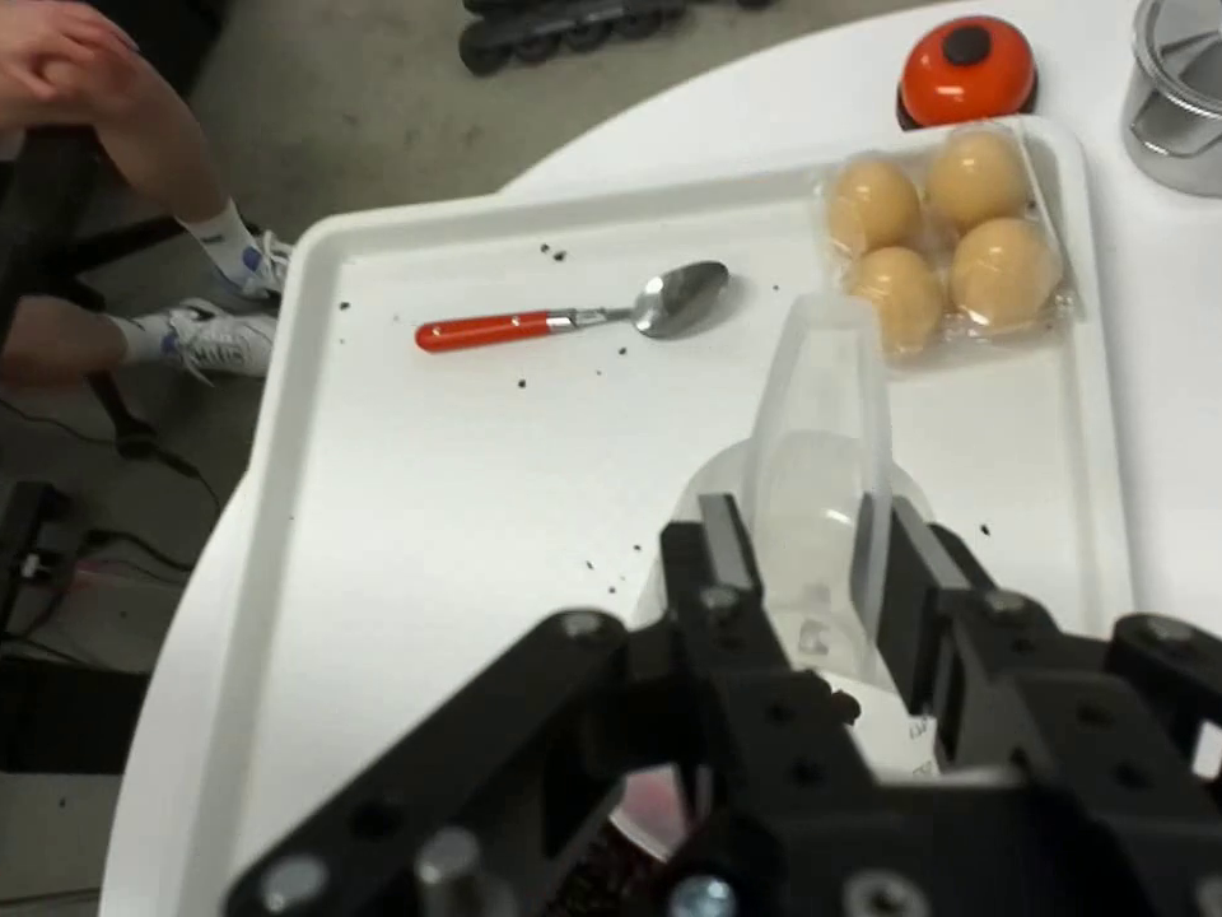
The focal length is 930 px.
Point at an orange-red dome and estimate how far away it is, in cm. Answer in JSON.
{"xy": [985, 96], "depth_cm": 47.5}
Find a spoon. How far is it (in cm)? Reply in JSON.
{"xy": [527, 325], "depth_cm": 52.6}
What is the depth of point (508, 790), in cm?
9.3
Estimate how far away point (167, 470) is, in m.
1.585
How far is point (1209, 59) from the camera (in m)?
0.406
